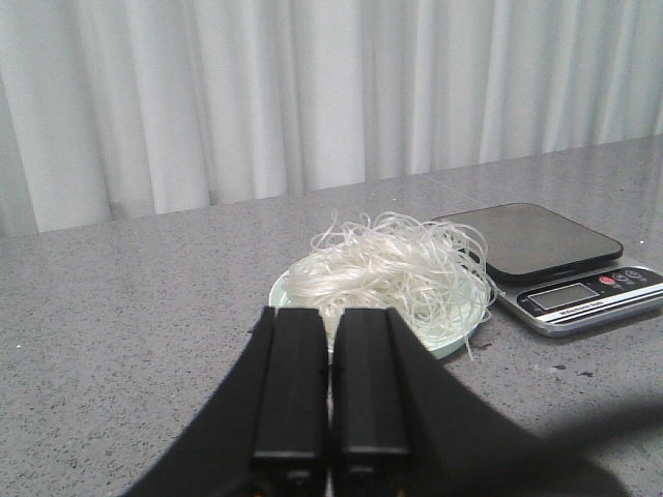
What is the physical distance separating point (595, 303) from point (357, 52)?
19.05 inches

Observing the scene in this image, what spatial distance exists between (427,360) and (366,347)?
0.014 metres

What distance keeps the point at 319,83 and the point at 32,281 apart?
452 millimetres

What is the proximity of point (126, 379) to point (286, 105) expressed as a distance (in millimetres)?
488

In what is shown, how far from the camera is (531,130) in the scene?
916 mm

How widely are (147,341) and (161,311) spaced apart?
1.84 inches

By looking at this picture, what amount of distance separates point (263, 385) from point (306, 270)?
1.034 feet

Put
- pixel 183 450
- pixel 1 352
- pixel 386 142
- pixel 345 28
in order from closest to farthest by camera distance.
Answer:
1. pixel 183 450
2. pixel 1 352
3. pixel 345 28
4. pixel 386 142

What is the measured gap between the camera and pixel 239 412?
76 millimetres

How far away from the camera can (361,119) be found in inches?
30.37

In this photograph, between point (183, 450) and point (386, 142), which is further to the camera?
point (386, 142)

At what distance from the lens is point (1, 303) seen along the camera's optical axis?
1.622 ft

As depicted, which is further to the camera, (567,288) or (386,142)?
(386,142)

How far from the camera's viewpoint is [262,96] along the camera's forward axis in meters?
0.705

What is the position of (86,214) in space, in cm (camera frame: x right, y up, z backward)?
(-33.2, 1.4, -69.0)

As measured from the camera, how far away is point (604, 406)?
0.330m

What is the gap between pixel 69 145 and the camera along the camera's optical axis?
0.655 metres

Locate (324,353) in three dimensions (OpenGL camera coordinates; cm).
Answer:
(-0.1, -2.4, -9.7)

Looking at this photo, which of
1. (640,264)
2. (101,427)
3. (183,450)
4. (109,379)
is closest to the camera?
(183,450)

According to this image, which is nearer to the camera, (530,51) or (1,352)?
(1,352)

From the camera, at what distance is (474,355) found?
383mm

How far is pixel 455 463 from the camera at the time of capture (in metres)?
0.063

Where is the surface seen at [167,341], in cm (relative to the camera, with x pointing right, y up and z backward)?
(-13.7, -9.6, -42.3)
